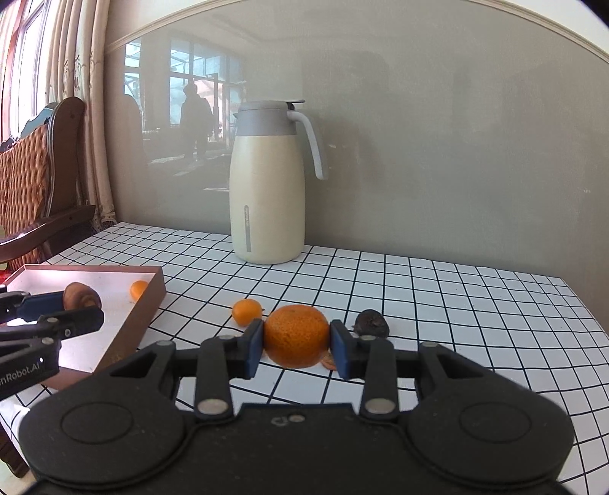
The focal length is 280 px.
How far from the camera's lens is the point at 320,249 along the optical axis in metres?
0.555

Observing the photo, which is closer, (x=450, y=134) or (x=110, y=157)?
(x=450, y=134)

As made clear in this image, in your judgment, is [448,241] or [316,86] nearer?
[316,86]

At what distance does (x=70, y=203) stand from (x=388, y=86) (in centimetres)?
86.5

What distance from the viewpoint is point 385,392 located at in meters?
0.062

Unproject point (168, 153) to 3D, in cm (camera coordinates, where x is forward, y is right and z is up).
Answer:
(62.1, -32.4, 26.2)

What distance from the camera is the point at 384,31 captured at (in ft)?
1.270

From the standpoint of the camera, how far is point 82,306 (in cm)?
15.6

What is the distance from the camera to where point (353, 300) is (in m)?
0.397

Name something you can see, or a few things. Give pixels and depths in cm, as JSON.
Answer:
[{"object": "checked tablecloth", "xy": [438, 305], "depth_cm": 38.0}, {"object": "mandarin", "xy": [296, 336], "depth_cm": 12.8}]

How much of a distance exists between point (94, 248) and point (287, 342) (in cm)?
63.9

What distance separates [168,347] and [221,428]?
0.045 m

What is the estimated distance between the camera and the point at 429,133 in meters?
0.446

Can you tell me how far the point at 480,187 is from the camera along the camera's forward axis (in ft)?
1.481

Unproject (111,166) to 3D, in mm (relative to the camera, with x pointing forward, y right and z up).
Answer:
(693, -567, 279)

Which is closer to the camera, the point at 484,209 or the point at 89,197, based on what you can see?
the point at 484,209

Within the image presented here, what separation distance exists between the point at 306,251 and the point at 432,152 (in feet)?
1.012

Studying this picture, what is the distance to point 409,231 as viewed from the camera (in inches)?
20.85
